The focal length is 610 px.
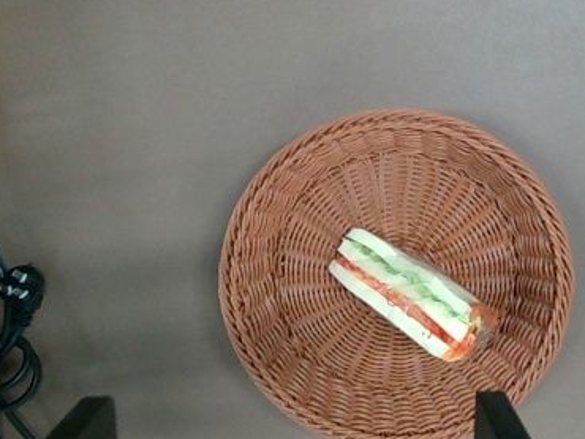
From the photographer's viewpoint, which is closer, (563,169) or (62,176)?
(563,169)

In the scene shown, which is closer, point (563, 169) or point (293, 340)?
point (563, 169)

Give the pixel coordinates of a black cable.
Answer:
(13,335)

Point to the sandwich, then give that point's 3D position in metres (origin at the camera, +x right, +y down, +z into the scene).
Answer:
(411,294), at (0.091, 0.057, 0.462)

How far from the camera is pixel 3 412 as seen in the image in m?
0.625

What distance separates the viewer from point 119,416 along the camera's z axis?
62.4 centimetres

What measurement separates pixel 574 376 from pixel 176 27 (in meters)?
0.486

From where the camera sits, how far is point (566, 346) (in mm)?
551

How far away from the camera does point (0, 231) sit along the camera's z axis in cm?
60.5

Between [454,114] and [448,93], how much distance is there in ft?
0.062

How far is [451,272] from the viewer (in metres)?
0.532

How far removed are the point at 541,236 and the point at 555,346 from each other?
9.4 centimetres

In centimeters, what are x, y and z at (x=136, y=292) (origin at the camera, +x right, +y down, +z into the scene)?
(-14.3, 6.8, 59.8)

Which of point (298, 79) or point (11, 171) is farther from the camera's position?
point (11, 171)

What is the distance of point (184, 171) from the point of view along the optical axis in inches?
22.49

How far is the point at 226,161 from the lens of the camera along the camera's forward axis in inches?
22.21

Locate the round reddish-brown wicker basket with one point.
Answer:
(298, 318)

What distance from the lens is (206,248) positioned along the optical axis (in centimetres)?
58.1

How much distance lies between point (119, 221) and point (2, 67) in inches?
6.71

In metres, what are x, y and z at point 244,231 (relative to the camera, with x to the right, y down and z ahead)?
(-0.038, 0.010, 0.517)
